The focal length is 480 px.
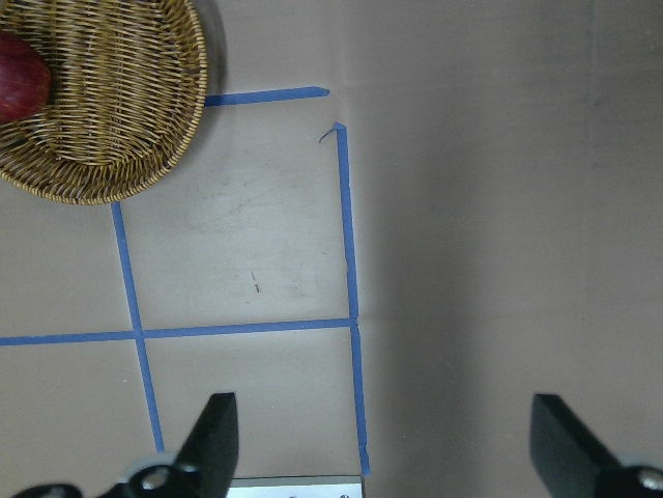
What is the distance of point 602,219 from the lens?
479mm

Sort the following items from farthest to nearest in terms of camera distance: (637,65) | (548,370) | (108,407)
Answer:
(108,407) → (548,370) → (637,65)

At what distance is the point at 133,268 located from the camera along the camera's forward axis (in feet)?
1.683

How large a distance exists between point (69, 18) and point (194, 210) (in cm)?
21.1

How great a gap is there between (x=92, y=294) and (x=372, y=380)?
1.053 feet

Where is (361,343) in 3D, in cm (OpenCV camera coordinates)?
(2.7, 10.5, 52.3)

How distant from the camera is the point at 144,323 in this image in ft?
1.732

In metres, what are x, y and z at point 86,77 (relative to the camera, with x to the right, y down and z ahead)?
(-0.241, -0.165, 0.461)

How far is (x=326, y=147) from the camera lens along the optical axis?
0.476m

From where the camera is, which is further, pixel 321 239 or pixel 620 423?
pixel 620 423

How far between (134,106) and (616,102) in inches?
18.27

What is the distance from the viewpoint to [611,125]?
45.9 centimetres

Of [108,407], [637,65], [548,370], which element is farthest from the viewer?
[108,407]

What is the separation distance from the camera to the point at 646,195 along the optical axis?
1.550 ft

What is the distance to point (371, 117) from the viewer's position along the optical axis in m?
0.468

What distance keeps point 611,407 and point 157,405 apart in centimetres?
51.1

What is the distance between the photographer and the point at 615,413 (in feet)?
1.740

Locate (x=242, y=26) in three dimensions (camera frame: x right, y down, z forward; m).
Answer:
(-0.088, -0.209, 0.453)

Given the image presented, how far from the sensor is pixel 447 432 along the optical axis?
0.545 meters

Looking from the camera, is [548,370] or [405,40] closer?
[405,40]

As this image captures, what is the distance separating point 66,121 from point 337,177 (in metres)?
0.273

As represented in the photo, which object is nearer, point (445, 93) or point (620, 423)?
point (445, 93)

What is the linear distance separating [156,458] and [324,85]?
1.516 feet
